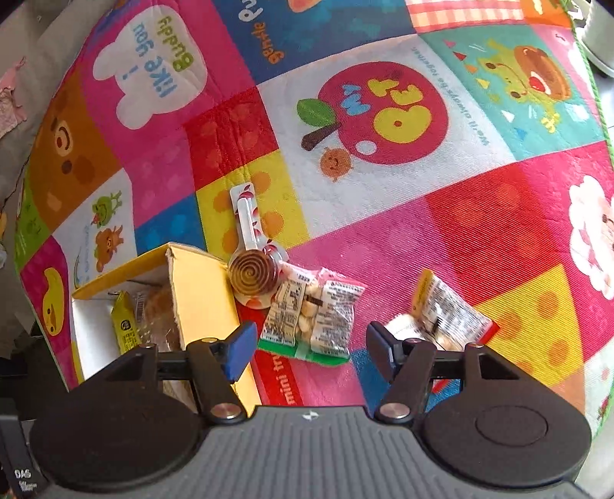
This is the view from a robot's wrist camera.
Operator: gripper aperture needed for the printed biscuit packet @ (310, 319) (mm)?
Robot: roughly 65 mm
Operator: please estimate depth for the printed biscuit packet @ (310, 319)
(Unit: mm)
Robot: roughly 209 mm
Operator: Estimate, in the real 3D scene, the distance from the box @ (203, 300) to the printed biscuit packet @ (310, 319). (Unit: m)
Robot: roughly 0.081 m
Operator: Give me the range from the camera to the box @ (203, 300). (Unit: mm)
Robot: roughly 199 mm
